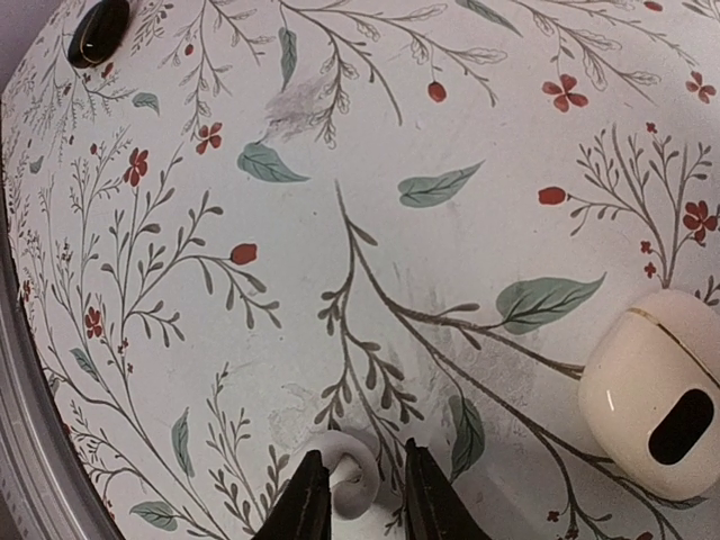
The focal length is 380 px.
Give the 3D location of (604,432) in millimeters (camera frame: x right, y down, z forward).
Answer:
(57, 39, 72)

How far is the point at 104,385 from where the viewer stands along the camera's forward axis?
0.145 meters

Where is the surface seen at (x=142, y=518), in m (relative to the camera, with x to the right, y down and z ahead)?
(-0.101, 0.115, 0.130)

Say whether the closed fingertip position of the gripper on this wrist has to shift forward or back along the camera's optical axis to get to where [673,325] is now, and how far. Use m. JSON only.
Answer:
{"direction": "back", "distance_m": 0.026}

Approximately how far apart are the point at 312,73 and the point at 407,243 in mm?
75

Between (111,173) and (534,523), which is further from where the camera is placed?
(111,173)

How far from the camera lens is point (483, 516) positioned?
0.303 feet

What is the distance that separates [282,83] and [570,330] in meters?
0.130

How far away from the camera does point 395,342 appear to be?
10.8 cm

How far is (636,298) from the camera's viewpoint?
0.088 meters

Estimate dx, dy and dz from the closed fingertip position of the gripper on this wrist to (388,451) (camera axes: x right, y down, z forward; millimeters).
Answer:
(7, 2, 11)

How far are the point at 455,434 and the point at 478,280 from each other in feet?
0.145

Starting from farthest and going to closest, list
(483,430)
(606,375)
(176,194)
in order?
(176,194), (483,430), (606,375)

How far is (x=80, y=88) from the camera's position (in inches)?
7.59

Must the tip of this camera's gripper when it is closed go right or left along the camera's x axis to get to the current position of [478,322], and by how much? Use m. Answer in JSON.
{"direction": "right", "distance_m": 0.031}

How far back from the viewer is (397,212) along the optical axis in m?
0.113

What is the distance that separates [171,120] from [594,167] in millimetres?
169

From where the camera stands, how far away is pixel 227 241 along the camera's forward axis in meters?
0.131

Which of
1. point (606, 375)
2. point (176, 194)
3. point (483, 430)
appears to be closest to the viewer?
point (606, 375)

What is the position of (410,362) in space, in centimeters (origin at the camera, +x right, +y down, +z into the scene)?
(1.4, 2.7, 10.6)

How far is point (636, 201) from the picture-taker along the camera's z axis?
0.298 feet

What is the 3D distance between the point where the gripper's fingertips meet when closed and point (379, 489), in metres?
0.018

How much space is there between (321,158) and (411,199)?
0.113 ft

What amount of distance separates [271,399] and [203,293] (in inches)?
1.82

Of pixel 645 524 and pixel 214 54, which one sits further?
pixel 214 54

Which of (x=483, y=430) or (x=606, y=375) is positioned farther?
(x=483, y=430)

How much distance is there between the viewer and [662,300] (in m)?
0.072
